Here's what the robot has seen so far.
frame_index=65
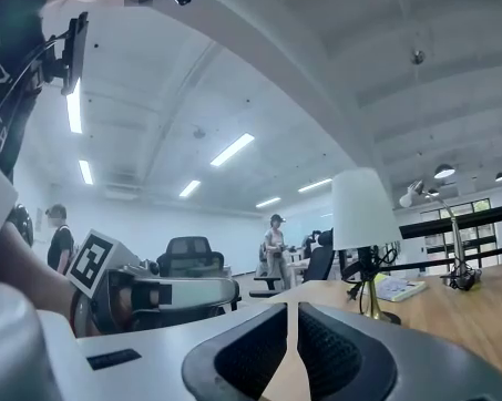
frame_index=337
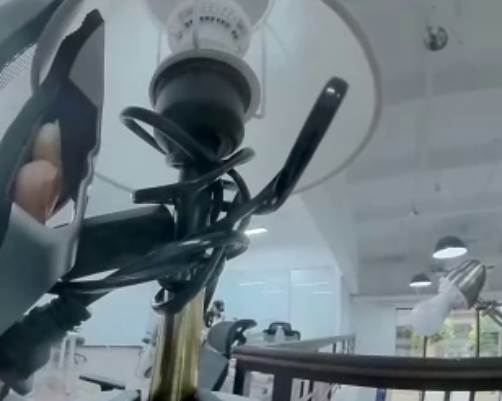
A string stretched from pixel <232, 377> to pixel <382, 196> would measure 452 cm.
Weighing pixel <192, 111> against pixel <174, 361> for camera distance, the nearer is pixel <174, 361>.
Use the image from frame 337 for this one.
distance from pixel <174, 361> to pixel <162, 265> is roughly 4 cm
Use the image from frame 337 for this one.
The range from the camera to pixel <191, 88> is 14 cm.
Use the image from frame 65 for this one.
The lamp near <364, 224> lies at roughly 27 cm from the camera.
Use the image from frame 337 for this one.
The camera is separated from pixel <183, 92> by 14 cm.
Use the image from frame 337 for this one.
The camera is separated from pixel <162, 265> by 9 cm.
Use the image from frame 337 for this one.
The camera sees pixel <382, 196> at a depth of 450 cm.
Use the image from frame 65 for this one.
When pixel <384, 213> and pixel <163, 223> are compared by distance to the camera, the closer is pixel <384, 213>.
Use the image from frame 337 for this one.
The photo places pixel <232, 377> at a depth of 70 cm.
